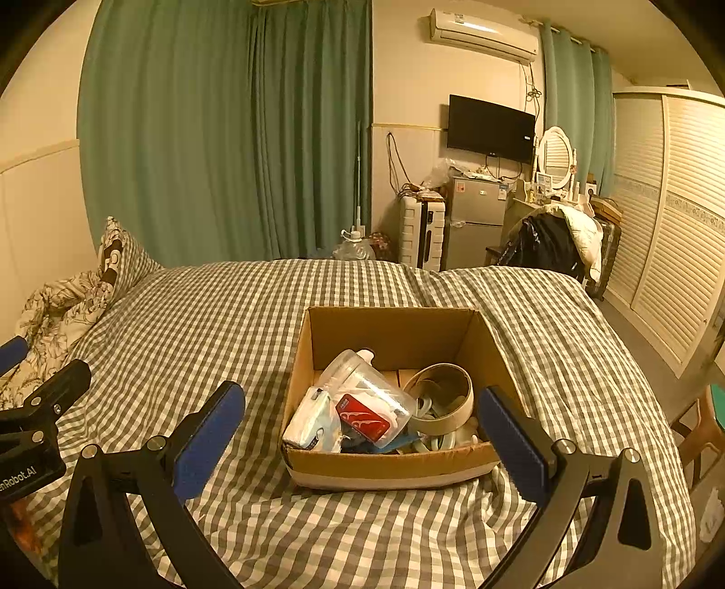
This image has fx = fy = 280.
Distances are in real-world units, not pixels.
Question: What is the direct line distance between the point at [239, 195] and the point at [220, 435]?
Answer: 6.6 ft

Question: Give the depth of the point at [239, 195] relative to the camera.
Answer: 5.7 ft

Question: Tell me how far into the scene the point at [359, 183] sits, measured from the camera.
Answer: 6.8 ft

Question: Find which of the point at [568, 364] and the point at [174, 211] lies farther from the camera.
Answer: the point at [174, 211]

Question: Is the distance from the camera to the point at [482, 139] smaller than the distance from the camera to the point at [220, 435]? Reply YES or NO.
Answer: NO

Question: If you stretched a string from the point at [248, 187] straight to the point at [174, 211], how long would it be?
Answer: 3.1 ft

